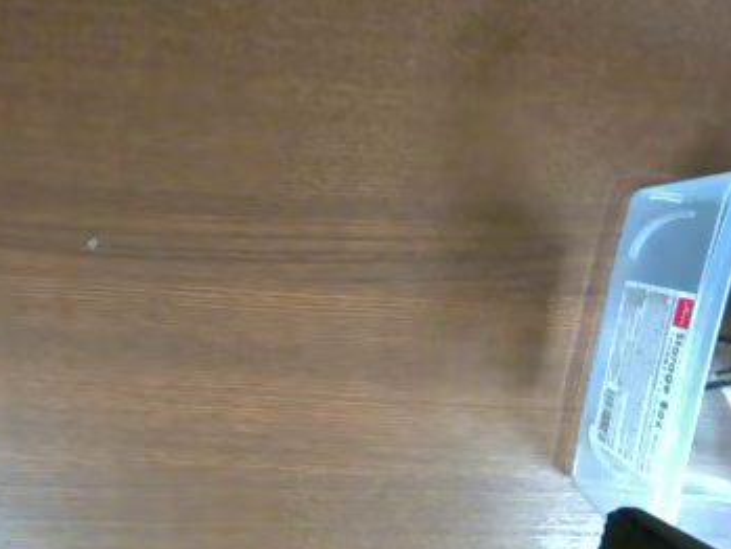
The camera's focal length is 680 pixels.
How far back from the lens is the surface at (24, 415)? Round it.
About 33 centimeters
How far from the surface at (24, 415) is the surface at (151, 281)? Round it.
About 10 centimeters
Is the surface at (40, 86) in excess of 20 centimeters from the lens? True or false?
True
